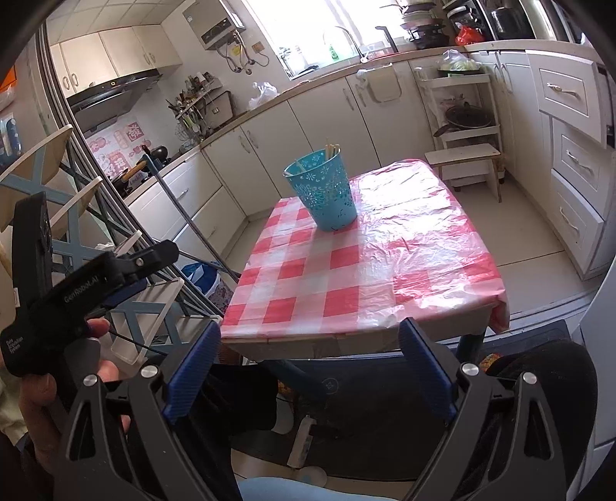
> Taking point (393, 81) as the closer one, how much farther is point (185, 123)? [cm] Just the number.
80.3
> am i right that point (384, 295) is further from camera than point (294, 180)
no
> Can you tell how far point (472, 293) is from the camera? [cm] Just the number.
26.4
